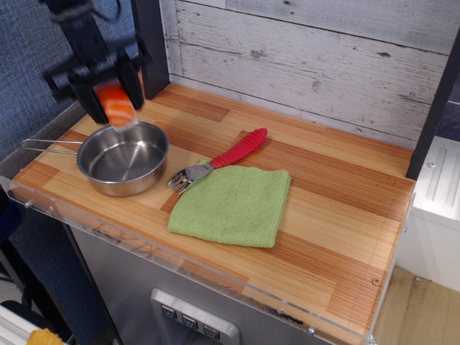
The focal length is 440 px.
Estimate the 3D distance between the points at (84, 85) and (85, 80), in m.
0.009
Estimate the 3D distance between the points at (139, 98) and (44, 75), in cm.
8.9
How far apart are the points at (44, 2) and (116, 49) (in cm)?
6.9
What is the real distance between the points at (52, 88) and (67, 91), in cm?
1.3
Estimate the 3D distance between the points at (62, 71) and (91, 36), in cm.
4.2
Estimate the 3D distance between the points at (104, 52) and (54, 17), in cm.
5.0
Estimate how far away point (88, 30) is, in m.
0.383
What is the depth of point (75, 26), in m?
0.378
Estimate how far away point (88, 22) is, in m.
0.380
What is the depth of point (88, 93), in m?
0.410
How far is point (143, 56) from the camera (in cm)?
42.2
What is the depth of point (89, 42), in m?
0.389
